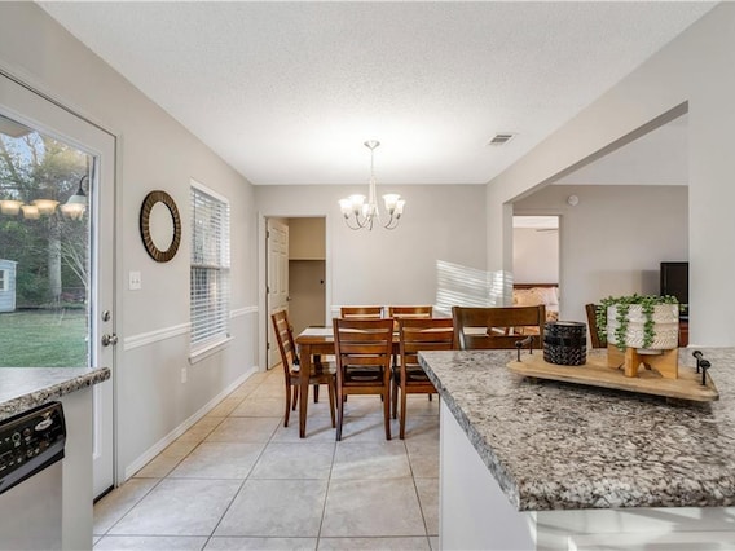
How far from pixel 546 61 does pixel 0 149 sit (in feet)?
8.50

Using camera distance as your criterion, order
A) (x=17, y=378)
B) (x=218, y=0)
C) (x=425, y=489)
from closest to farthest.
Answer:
(x=17, y=378) < (x=218, y=0) < (x=425, y=489)

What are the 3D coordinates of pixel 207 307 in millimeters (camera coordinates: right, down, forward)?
(-1485, 296, 3710)

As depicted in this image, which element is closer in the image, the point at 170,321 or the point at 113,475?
the point at 113,475

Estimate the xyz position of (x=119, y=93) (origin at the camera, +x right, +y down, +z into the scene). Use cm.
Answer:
(-144, -105, 232)

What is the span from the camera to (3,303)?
164cm

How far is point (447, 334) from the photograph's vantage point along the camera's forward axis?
2877 mm

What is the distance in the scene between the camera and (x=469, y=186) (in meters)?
5.03

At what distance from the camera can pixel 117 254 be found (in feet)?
7.51

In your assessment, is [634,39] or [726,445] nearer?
[726,445]

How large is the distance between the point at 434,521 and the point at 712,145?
215 cm

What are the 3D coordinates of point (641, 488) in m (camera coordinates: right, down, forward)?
(0.35, 0.27, 0.50)

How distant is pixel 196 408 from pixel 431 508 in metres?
2.15

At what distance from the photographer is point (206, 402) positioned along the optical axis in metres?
3.50

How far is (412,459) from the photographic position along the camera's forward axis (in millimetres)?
2600

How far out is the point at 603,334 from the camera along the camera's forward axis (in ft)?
3.35

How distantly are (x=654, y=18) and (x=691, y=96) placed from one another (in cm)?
39

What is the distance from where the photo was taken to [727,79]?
1.64 m

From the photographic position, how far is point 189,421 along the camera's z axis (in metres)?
3.16

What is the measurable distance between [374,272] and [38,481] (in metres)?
4.19

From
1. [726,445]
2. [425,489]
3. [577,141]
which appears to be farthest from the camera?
[577,141]

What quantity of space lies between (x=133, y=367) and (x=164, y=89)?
173cm
